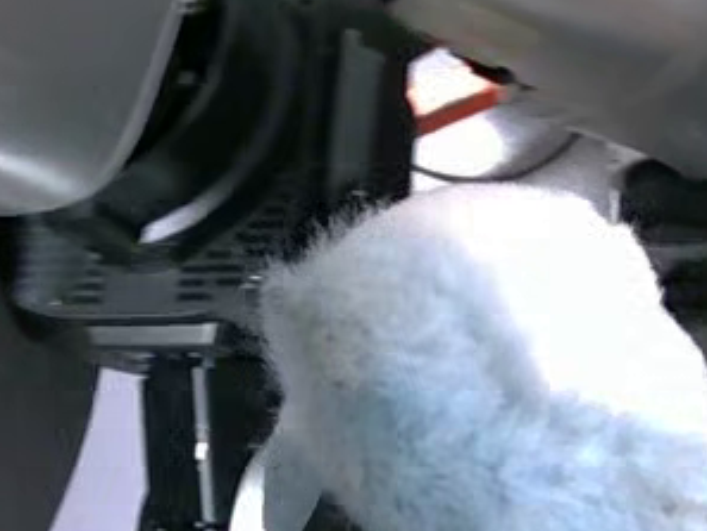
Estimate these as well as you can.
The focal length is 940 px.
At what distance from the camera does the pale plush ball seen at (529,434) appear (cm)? 6.2
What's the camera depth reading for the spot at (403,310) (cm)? 6.9
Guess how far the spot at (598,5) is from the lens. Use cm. 37.1
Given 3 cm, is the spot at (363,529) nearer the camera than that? no
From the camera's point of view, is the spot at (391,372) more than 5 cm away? yes
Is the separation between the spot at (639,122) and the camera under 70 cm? yes
